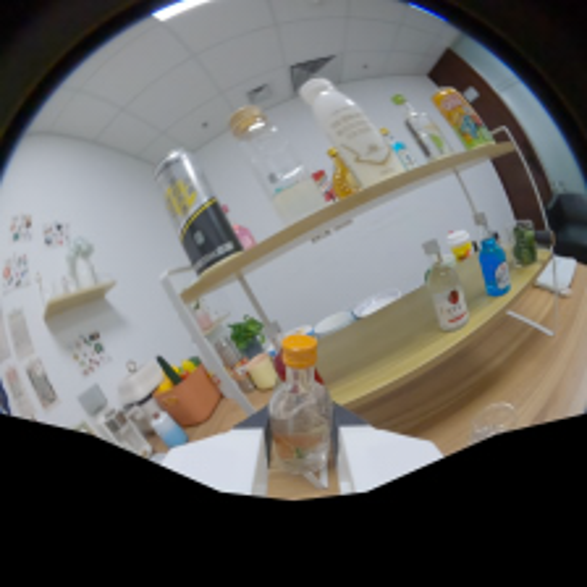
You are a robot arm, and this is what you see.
### what depth is the orange plant pot seen at (192, 394) at
[m] Digits only.
0.603

### How far does the camera sit from the long wooden shelf seen at (391, 184) (m)? Digits only.
0.162

### If I'm looking through this camera, how far away is the red-labelled bottle seen at (449, 300) (m)? Digits only.
0.193

### Does the large white bottle seen at (344, 124) or pixel (473, 399) sit farther from the camera?
pixel (473, 399)

